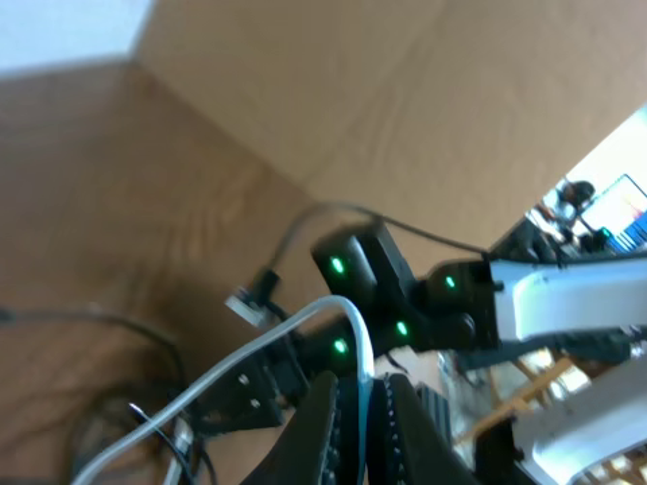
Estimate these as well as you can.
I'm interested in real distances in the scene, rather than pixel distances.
how far between the spot at pixel (317, 174) and the spot at pixel (19, 435) 67.2 cm
Distance of the spot at pixel (23, 399) relative to the spot at pixel (256, 92)? 65.5 cm
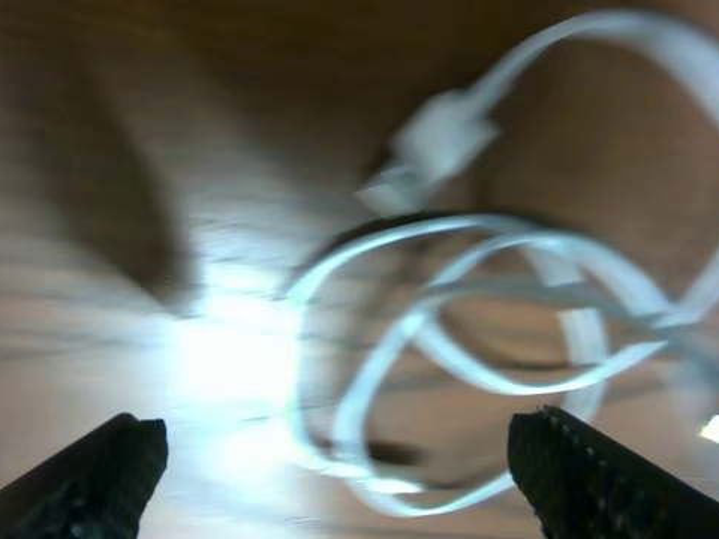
how far between the spot at pixel (237, 122) and the spot at pixel (439, 319) 7.2 cm
Distance of the spot at pixel (556, 345) relative to the spot at pixel (596, 101)? 6.8 cm
